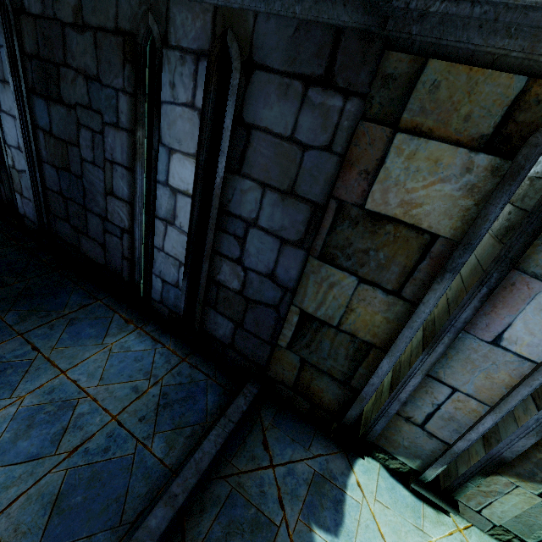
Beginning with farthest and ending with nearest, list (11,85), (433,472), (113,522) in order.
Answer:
(11,85) → (433,472) → (113,522)

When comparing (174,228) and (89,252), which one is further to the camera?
(89,252)

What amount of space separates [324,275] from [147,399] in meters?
2.55

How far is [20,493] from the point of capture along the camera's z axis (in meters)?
2.29

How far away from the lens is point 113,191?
3.82m

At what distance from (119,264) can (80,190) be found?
125 centimetres

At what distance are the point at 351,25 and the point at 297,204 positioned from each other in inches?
53.2

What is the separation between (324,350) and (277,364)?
750 mm

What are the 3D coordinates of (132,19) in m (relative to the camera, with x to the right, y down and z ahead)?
(-1.42, -2.58, 2.78)

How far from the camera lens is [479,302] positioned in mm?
2186

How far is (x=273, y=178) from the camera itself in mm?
2654

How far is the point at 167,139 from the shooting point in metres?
3.08

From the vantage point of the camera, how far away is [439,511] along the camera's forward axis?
3.00 meters

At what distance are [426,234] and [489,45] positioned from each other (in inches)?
48.6

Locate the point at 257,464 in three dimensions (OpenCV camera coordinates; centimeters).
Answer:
(-15, 210, 294)

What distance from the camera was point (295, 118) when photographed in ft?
7.78

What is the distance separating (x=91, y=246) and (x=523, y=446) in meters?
6.01

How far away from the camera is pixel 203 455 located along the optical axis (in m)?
2.75

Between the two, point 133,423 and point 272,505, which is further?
point 133,423

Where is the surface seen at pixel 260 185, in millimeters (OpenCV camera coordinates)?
(-107, -869, 2738)

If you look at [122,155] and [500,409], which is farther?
[122,155]

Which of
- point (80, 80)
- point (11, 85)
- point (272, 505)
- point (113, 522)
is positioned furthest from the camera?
point (11, 85)

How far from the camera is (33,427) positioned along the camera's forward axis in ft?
8.89
